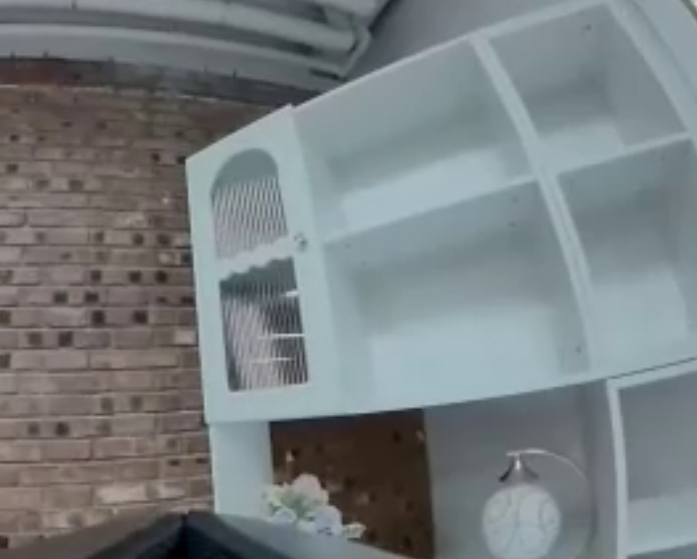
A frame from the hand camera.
Q: Give me the depth of the surface at (375, 104).
A: 1292 millimeters B: 889 millimeters
A: B
Q: Q: distance between the surface at (504, 441) and the surface at (518, 329)?
A: 464 millimeters B: 688 millimeters C: 313 millimeters D: 211 millimeters
A: A
Q: How far are the surface at (56, 425) and the surface at (375, 104) from each other?
A: 3698 millimeters B: 1064 millimeters C: 1983 millimeters
A: B
Q: What depth does the camera see the surface at (80, 385) at?
A: 1472 millimeters B: 2675 millimeters C: 4862 millimeters D: 810 millimeters
A: D
Q: Distance between the surface at (80, 385) and the surface at (250, 374) please
A: 664 millimeters B: 468 millimeters
A: B
Q: If I'm looking through this camera, how far away is the surface at (250, 374)?
A: 761 millimeters B: 379 millimeters
A: A
Q: Give the depth of the surface at (504, 441) relative to the camera.
A: 1146 millimeters B: 5314 millimeters C: 532 millimeters D: 2468 millimeters
A: A
Q: The surface at (375, 41) nearer to the lens than the surface at (518, 329)?
A: Yes B: No
A: B
